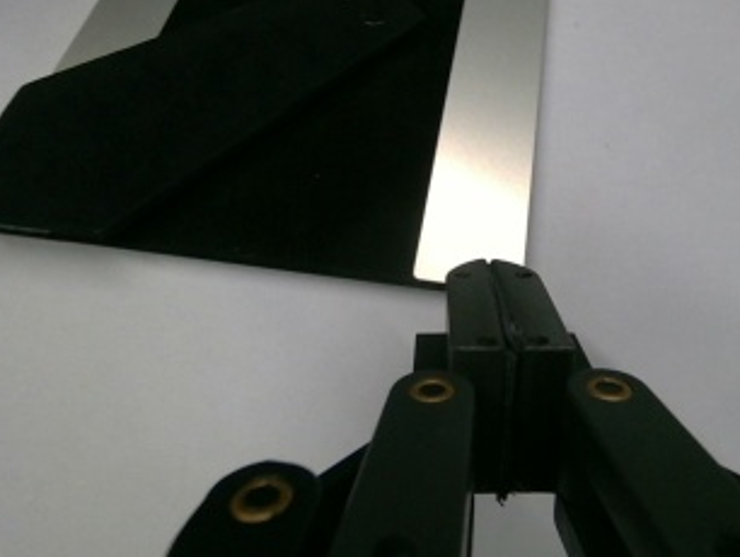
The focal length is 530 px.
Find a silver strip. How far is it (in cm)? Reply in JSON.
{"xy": [477, 197], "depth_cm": 15.2}
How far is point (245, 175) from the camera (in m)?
0.154
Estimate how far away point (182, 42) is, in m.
0.172
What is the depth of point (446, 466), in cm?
5.6
